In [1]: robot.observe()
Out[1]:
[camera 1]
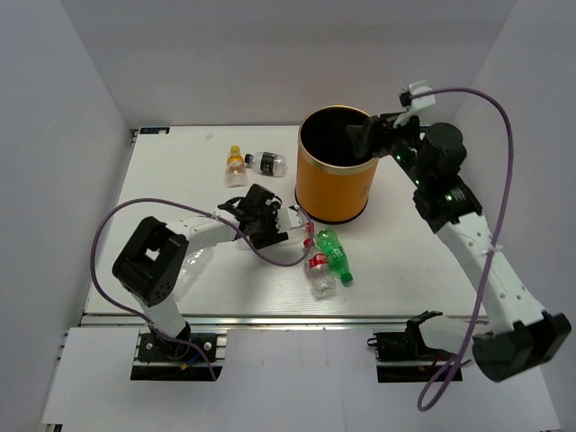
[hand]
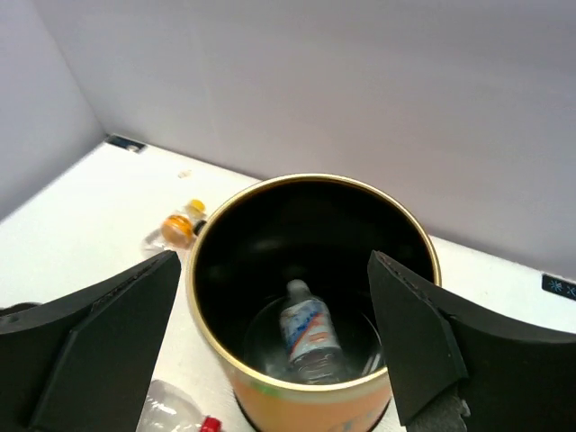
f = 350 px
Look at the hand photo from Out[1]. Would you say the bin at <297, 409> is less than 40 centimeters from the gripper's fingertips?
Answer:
yes
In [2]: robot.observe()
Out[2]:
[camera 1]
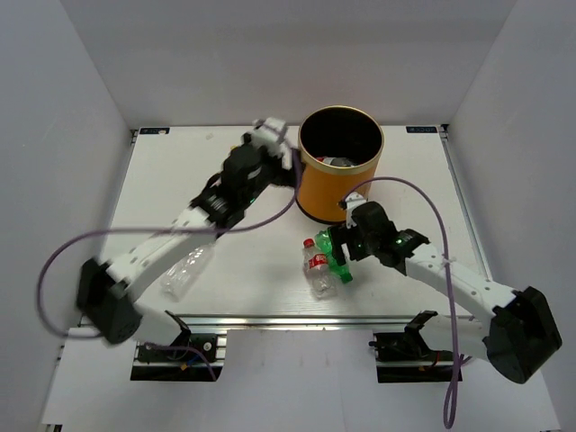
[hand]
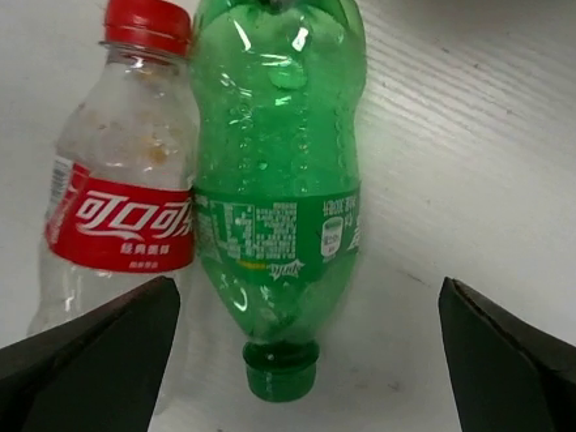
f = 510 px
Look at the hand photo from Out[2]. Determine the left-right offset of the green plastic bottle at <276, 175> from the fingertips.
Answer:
left by 1.1 centimeters
